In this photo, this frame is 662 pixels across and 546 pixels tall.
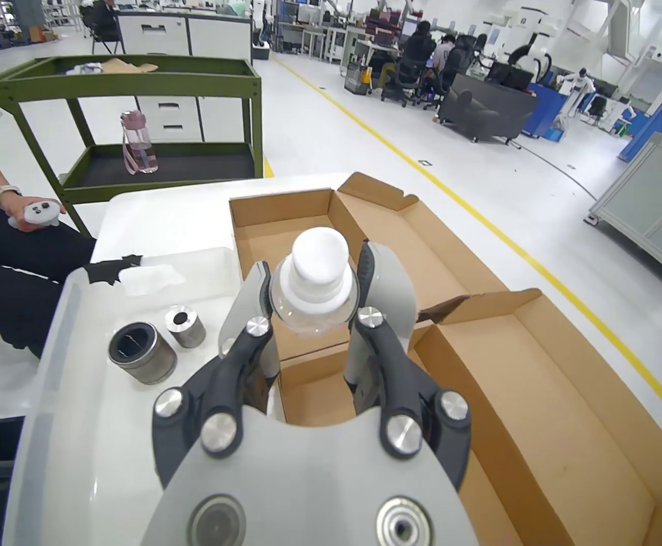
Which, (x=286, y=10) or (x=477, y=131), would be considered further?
(x=286, y=10)

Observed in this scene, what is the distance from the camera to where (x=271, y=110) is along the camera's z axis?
2.718 m

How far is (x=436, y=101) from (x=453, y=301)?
4656 mm

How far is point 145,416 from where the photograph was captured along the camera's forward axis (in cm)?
27.5

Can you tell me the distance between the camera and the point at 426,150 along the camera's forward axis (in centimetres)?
255.5

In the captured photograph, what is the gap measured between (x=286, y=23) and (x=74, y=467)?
6.415 metres

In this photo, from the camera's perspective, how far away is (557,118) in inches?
138.71

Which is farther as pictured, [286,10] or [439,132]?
[286,10]

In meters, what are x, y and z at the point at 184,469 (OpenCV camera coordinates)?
(-0.030, 0.045, 0.050)

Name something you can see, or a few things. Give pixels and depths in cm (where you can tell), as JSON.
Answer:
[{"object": "large dark-bored metal bushing", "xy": [143, 350], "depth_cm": 26.0}, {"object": "smaller metal cylinder", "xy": [184, 325], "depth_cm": 30.4}, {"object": "white cap", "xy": [318, 255]}]

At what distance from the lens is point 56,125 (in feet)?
6.464

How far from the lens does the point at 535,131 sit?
346.8cm

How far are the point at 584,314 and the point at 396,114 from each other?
317.0 cm

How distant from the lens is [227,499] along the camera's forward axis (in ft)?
0.151

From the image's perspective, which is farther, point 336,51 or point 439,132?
point 336,51

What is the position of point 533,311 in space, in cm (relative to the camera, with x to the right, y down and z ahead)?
(35.6, 8.6, 39.6)

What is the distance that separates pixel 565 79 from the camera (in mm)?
3284

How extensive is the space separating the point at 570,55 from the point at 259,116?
19.035 ft
